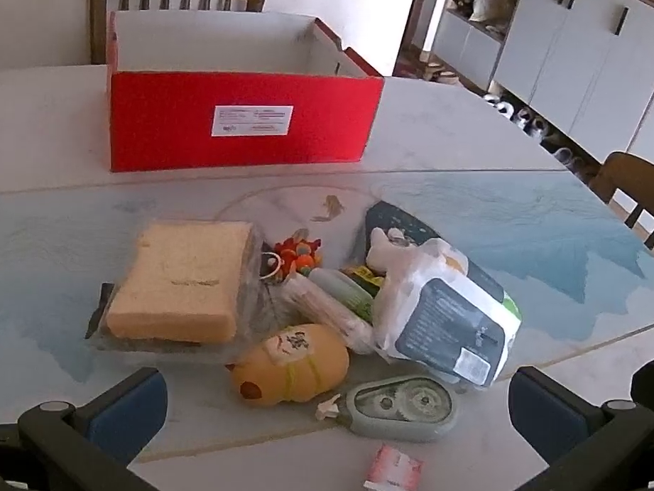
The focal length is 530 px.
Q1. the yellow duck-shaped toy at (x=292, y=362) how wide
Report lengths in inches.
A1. Close to 1.9 inches.

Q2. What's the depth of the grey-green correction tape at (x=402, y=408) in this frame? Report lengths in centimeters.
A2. Around 33.9 centimeters.

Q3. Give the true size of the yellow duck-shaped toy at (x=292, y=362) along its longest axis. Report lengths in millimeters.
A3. close to 76 millimeters

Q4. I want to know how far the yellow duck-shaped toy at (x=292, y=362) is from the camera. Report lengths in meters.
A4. Around 0.313 meters.

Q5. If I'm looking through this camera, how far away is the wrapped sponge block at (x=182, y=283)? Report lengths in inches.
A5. 12.5 inches from the camera.

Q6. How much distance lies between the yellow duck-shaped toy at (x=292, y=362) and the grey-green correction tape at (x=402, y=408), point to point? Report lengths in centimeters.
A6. Roughly 8.4 centimeters in a straight line.

